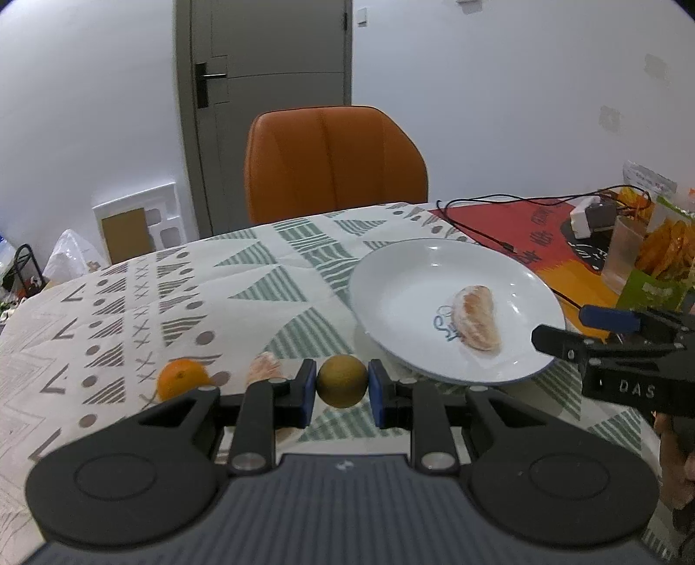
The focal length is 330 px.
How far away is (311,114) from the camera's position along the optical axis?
0.699m

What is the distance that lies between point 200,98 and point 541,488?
1636 millimetres

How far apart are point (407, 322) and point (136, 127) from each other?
5.020 ft

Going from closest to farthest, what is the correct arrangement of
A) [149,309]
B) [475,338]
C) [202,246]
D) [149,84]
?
[475,338], [149,309], [202,246], [149,84]

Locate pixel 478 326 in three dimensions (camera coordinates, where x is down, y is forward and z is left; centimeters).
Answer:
(3.2, 26.8, -11.8)

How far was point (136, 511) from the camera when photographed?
3.8 cm

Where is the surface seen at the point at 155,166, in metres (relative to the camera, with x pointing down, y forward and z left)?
(-0.590, 1.268, 0.898)

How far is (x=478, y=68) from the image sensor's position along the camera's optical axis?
77.9 centimetres

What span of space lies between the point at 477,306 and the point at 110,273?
0.462m

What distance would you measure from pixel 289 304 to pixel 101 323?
21.8cm

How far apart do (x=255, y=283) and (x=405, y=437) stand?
223 mm

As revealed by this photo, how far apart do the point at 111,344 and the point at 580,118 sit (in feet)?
3.254

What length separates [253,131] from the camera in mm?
607

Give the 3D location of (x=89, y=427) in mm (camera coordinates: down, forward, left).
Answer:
(108, 178, 201)

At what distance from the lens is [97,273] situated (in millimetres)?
367

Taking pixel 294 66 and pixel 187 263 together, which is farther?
pixel 294 66

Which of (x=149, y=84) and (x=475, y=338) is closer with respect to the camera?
(x=475, y=338)

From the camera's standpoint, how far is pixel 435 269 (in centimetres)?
34.2

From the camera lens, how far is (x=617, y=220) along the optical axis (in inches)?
12.83

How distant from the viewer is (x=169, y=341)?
261 millimetres

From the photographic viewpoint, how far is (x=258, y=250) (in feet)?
1.305

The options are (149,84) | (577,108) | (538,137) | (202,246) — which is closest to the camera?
(202,246)

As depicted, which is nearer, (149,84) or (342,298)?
(342,298)
